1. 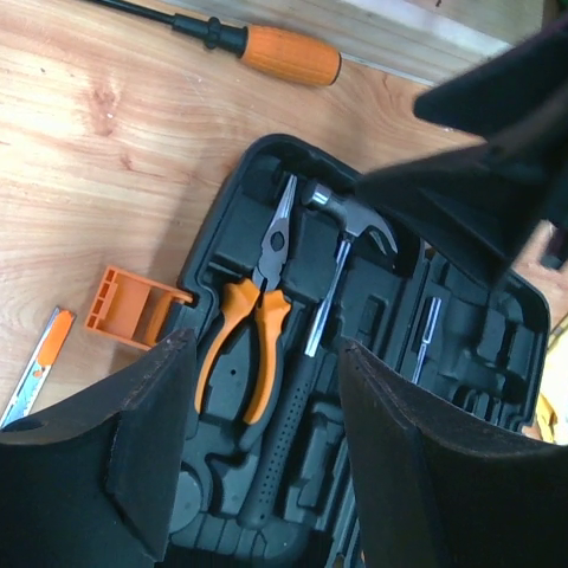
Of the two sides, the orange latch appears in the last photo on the left.
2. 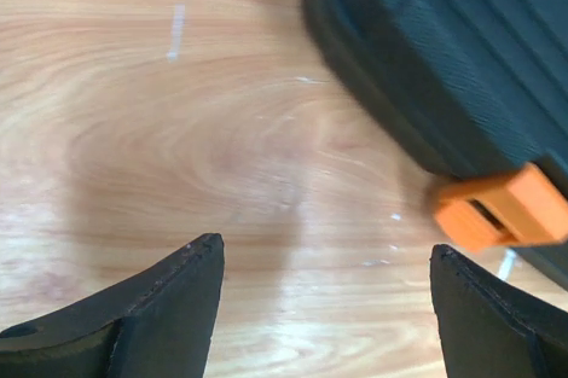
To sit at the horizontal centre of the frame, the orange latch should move left.
